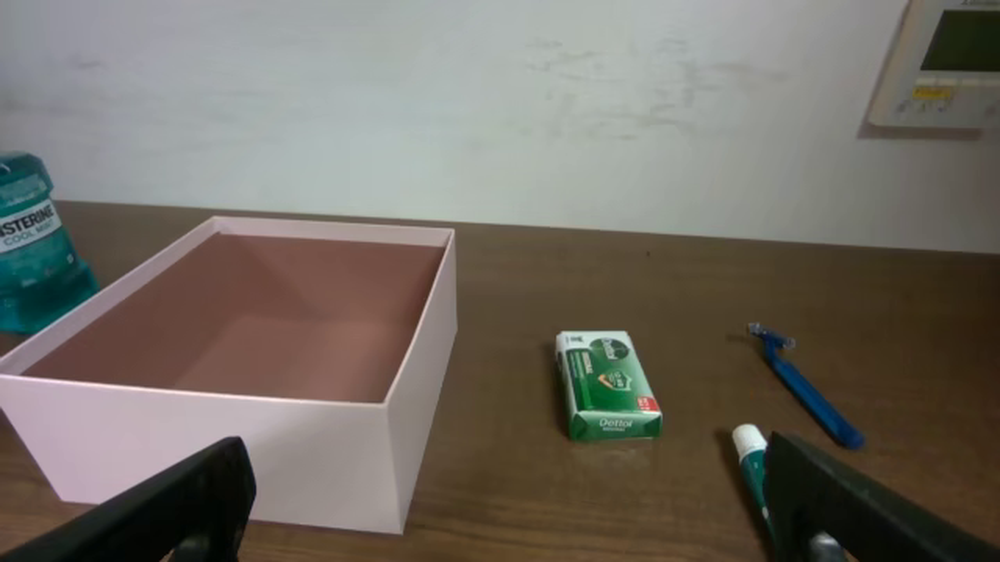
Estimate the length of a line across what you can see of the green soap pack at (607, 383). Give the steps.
Physical size ≈ 5.4 cm
Edges: (564, 387), (646, 381)
Size in the image = √((646 - 564)² + (387 - 381)²) = 82 px
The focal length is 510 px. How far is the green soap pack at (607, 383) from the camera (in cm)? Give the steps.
Distance from the camera = focal length × physical size / size in the image = 510 × 5.4 / 82 = 33.6 cm
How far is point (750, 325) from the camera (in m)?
0.424
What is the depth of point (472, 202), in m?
0.625
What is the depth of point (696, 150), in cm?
56.7
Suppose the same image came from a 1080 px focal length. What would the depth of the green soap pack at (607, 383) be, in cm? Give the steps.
Distance from the camera = focal length × physical size / size in the image = 1080 × 5.4 / 82 = 71.1 cm
